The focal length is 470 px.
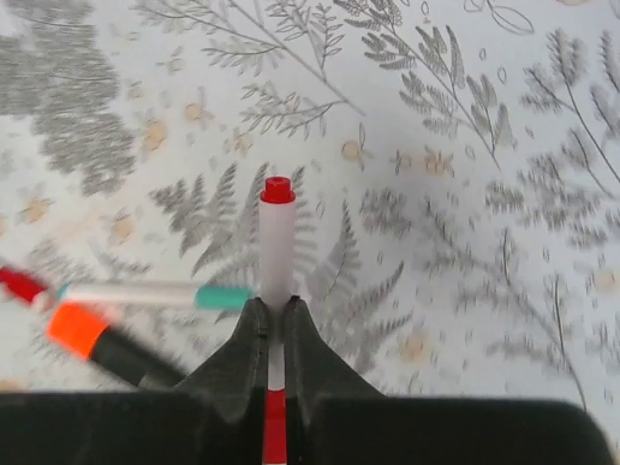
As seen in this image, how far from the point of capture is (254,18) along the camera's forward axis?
0.242m

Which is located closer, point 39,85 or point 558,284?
point 558,284

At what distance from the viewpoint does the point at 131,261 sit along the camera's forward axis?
0.904ft

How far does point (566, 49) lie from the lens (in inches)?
8.57

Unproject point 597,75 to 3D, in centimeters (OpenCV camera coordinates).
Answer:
(12.7, -6.9, 21.7)

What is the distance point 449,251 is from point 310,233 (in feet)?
0.234

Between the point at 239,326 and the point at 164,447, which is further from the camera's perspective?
the point at 239,326

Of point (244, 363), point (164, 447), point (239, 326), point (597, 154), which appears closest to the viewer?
point (164, 447)

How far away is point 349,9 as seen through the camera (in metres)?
0.233

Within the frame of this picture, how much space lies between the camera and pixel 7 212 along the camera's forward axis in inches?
11.36

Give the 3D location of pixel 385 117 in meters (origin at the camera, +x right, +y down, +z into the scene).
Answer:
(0.037, -0.057, 0.237)

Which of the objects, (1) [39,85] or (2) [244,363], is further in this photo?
(1) [39,85]

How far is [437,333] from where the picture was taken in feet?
0.808

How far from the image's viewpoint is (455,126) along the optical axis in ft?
0.758

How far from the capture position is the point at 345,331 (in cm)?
25.6

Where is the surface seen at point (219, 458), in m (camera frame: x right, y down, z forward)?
(-0.009, 0.023, 0.047)

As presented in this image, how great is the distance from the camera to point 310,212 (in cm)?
25.0

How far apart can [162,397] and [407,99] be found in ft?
0.726

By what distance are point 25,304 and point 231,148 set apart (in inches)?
6.92

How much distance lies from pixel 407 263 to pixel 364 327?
0.137 feet

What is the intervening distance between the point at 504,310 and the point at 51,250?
0.868ft

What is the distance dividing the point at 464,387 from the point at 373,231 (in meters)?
0.095

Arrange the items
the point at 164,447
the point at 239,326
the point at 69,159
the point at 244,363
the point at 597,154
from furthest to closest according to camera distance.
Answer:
the point at 69,159 > the point at 597,154 > the point at 239,326 > the point at 244,363 > the point at 164,447
